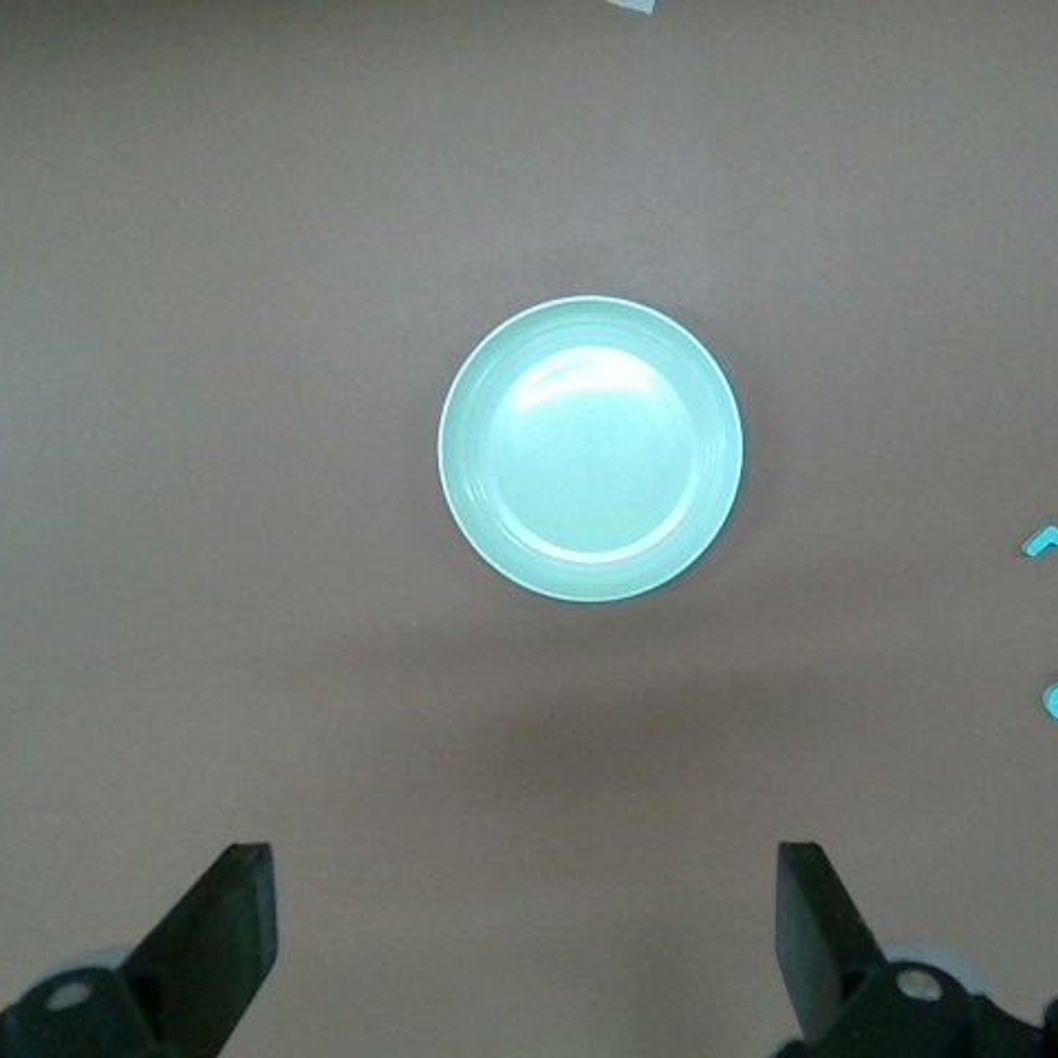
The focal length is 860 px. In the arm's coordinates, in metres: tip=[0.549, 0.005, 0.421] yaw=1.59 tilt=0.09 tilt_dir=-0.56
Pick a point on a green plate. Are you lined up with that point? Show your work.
Green plate: pixel (591, 428)
Going straight down, the gripper lands at: (597, 529)
Gap right in the image ≈ -0.004 m
Gap up in the image ≈ 0.067 m
Image right, in the arm's axes = (cos(yaw), sin(yaw)) = (cos(1.59), sin(1.59)) = (-0.019, 1.000)
Image up, in the arm's axes = (-sin(yaw), cos(yaw)) = (-1.000, -0.019)
Move = gap right × image right + gap up × image up = -0.004 × (-0.019, 1.000) + 0.067 × (-1.000, -0.019) = (-0.067, -0.005) m
Target = tip + move = (0.549, 0.005) + (-0.067, -0.005) = (0.482, 0.000) m
Distance to move = √((-0.067)² + (-0.005)²) = 0.067 m
Lined up (within 0.02 m)? 0.067 ≥ 0.02, so no
